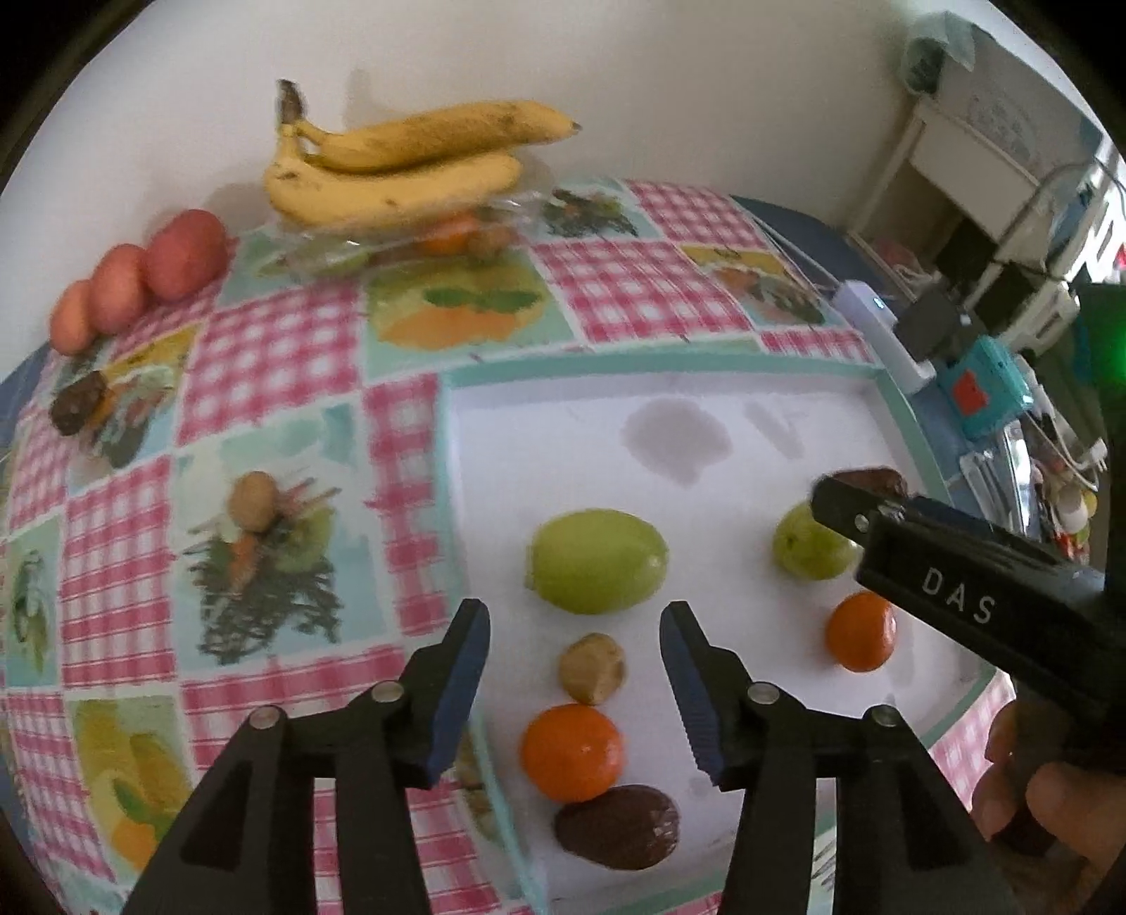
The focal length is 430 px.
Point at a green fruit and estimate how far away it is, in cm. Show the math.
Location: (599, 562)
Edge pixels: (528, 561), (668, 561)
Size in the image = 668 - 528 = 140 px
Real size: about 5.0 cm
Distance = focal length * real size / size in the image = 430 * 5.0 / 140 = 15.4 cm
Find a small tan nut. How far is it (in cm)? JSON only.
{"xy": [592, 667], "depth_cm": 14.3}
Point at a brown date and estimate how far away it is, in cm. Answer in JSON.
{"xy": [618, 825], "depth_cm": 11.4}
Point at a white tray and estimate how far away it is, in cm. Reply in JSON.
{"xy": [564, 437], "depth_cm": 20.2}
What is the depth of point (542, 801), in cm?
13.6
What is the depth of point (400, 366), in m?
0.206
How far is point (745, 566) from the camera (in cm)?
19.0
